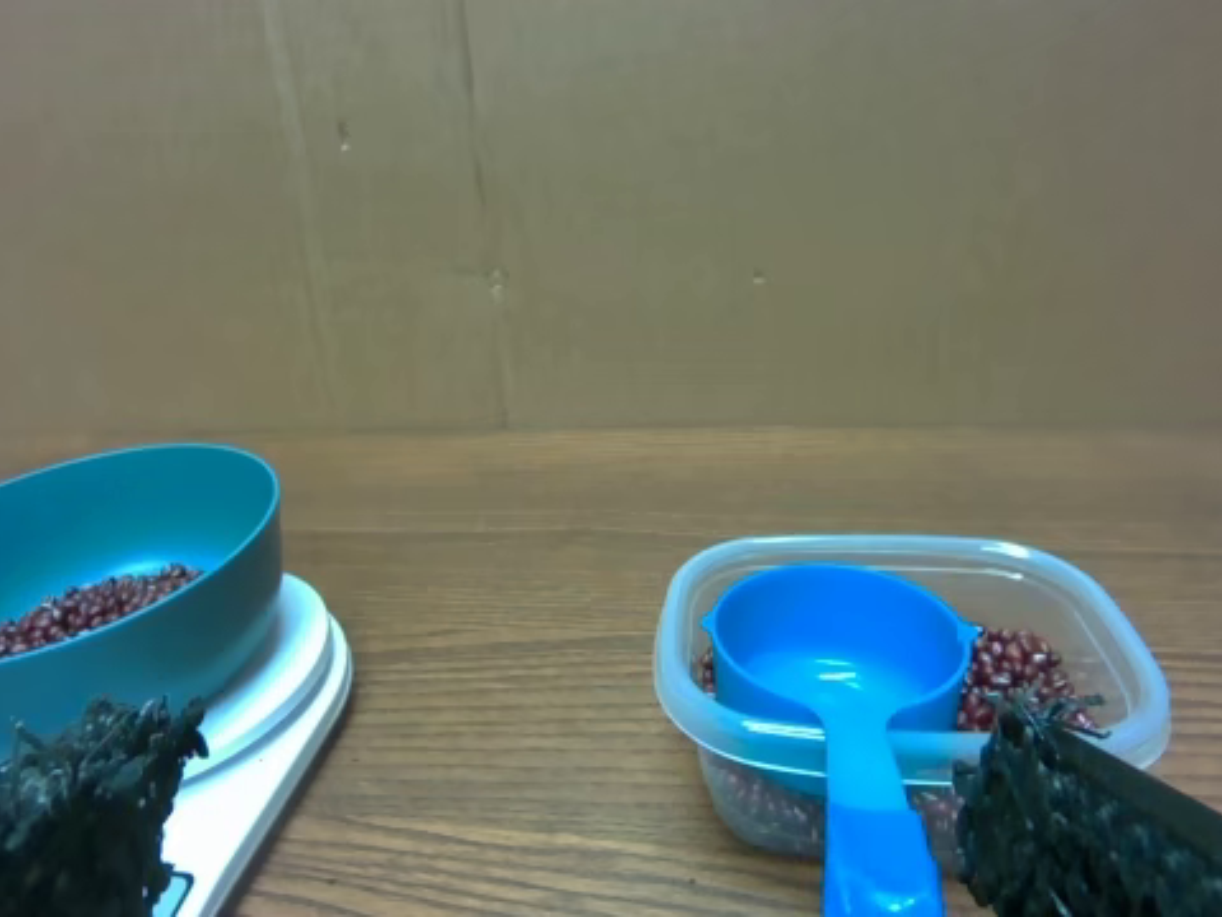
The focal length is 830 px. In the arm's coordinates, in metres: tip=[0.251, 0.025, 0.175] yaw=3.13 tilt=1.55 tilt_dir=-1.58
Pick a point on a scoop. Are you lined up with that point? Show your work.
Scoop: at (841, 648)
Where the gripper would land if lowered straight down: below the image
Offset right in the image ≈ 0.090 m
Offset up in the image ≈ 0.192 m
Image right, in the arm's axes = (cos(yaw), sin(yaw)) = (cos(3.13), sin(3.13)) = (-1.000, 0.012)
Image up, in the arm's axes = (-sin(yaw), cos(yaw)) = (-0.012, -1.000)
Move = offset right × image right + offset up × image up = 0.090 × (-1.000, 0.012) + 0.192 × (-0.012, -1.000) = (-0.092, -0.191) m
Target = tip + move = (0.251, 0.025) + (-0.092, -0.191) = (0.159, -0.166) m
Distance to move = √((-0.092)² + (-0.191)²) = 0.212 m
Lined up (within 0.02 m)? 0.212 ≥ 0.02, so no
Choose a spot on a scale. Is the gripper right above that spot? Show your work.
Scale: at (276, 709)
Where the gripper would land if lowered straight down: below the image
Offset right in the image ≈ -0.136 m
Offset up in the image ≈ 0.180 m
Image right, in the arm's axes = (cos(yaw), sin(yaw)) = (cos(3.13), sin(3.13)) = (-1.000, 0.012)
Image up, in the arm's axes = (-sin(yaw), cos(yaw)) = (-0.012, -1.000)
Move = offset right × image right + offset up × image up = -0.136 × (-1.000, 0.012) + 0.180 × (-0.012, -1.000) = (0.134, -0.182) m
Target = tip + move = (0.251, 0.025) + (0.134, -0.182) = (0.385, -0.157) m
Distance to move = √(0.134² + (-0.182)²) = 0.226 m
Lined up (within 0.02 m)? 0.226 ≥ 0.02, so no
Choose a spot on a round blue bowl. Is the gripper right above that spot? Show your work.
Round blue bowl: at (113, 513)
Where the gripper would land if lowered straight down: below the image
Offset right in the image ≈ -0.242 m
Offset up in the image ≈ 0.277 m
Image right, in the arm's axes = (cos(yaw), sin(yaw)) = (cos(3.13), sin(3.13)) = (-1.000, 0.012)
Image up, in the arm's axes = (-sin(yaw), cos(yaw)) = (-0.012, -1.000)
Move = offset right × image right + offset up × image up = -0.242 × (-1.000, 0.012) + 0.277 × (-0.012, -1.000) = (0.239, -0.280) m
Target = tip + move = (0.251, 0.025) + (0.239, -0.280) = (0.490, -0.255) m
Distance to move = √(0.239² + (-0.280)²) = 0.368 m
Lined up (within 0.02 m)? 0.368 ≥ 0.02, so no
